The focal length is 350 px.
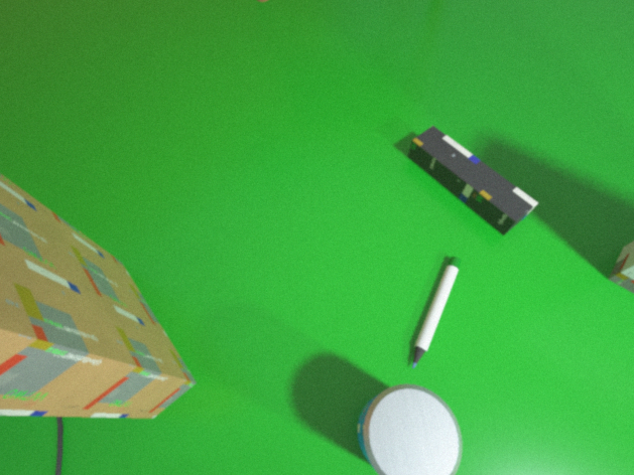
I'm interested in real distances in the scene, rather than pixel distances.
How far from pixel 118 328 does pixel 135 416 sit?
108 mm

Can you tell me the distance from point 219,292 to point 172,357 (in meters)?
0.094

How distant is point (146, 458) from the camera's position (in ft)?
1.189

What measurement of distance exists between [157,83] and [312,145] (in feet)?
1.084

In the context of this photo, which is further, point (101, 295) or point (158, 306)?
point (158, 306)

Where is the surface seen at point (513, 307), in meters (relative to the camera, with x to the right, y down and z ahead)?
(0.233, 0.083, 0.413)

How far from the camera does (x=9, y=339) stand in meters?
0.174

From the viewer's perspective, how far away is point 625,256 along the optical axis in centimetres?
41.9

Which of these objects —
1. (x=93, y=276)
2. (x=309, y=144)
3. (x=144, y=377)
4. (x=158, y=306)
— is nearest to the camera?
(x=144, y=377)

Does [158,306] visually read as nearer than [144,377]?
No

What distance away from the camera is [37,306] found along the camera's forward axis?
20.9cm

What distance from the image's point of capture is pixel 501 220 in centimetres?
44.3

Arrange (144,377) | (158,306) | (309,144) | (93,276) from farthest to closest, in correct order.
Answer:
(309,144)
(158,306)
(93,276)
(144,377)

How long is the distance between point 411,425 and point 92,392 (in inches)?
9.49

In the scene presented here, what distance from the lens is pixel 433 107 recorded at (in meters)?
0.573

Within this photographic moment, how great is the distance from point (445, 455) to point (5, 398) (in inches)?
11.28

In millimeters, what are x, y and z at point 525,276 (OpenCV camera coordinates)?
(258, 48, 430)

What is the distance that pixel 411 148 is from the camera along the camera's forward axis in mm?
506

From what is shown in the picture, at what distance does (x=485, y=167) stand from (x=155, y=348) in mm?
451

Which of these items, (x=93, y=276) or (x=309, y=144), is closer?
(x=93, y=276)

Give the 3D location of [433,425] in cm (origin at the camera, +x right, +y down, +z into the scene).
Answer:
(8.9, 14.3, 26.6)

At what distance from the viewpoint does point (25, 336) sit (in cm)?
18.0

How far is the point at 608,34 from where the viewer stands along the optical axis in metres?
0.634
